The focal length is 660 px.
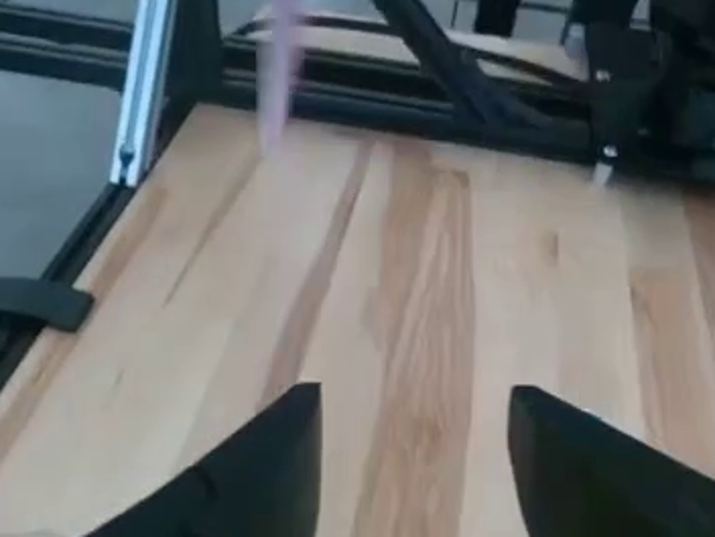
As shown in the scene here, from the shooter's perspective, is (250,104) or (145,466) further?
(250,104)

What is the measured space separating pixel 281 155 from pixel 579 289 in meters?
0.229

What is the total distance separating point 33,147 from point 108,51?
4.745 ft

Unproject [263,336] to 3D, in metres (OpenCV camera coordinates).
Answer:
(-0.053, 0.038, 0.365)

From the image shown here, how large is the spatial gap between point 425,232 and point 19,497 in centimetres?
27.3

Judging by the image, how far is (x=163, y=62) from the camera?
469 millimetres

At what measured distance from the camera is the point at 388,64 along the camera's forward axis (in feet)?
1.791

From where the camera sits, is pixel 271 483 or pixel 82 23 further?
pixel 82 23

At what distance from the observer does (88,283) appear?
1.272 ft

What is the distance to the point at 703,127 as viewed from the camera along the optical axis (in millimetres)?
460

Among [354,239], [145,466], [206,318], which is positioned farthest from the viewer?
[354,239]

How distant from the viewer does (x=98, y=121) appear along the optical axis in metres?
1.926

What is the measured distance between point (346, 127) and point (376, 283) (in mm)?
169

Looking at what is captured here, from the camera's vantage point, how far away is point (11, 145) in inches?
71.50

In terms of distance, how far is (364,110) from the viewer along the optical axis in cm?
50.9

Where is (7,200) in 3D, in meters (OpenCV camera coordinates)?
(-0.886, -0.171, 1.657)

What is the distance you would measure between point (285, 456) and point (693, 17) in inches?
17.03

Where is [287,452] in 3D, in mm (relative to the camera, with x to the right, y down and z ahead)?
(-8, 22, 77)

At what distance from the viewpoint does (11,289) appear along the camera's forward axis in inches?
14.52

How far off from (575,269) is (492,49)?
0.272 m

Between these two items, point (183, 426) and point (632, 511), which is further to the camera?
point (183, 426)

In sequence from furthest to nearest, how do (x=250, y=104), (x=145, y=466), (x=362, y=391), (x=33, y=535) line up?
(x=250, y=104) → (x=362, y=391) → (x=145, y=466) → (x=33, y=535)

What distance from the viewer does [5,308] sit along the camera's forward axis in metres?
0.360
